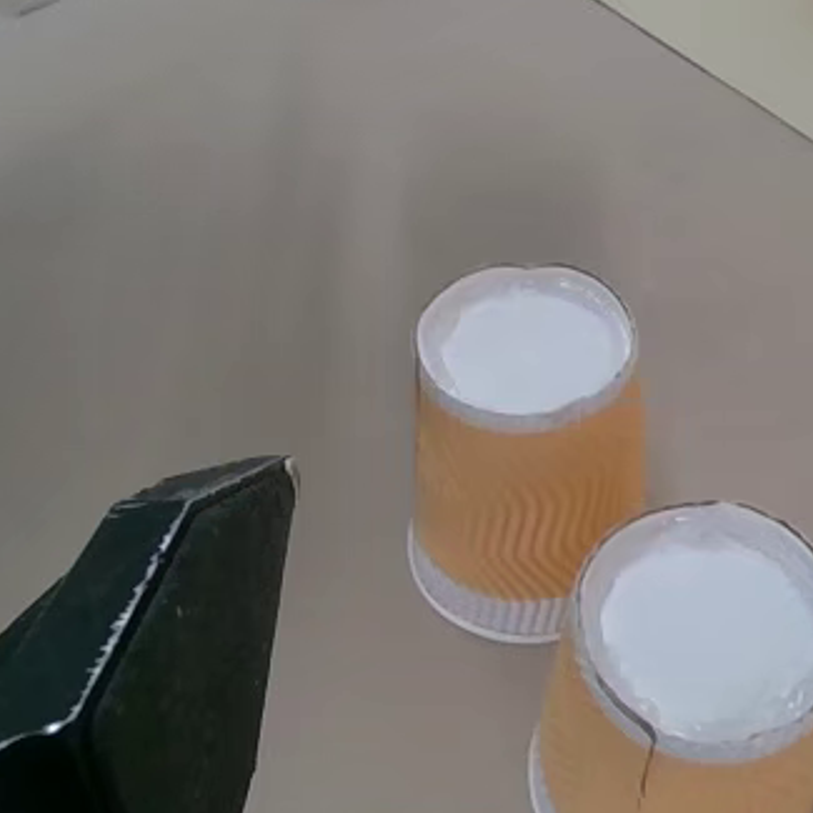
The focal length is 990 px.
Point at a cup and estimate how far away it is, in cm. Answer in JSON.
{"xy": [531, 424], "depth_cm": 22.6}
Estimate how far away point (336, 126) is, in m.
0.444
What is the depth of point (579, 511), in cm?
24.8
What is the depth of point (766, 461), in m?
0.313
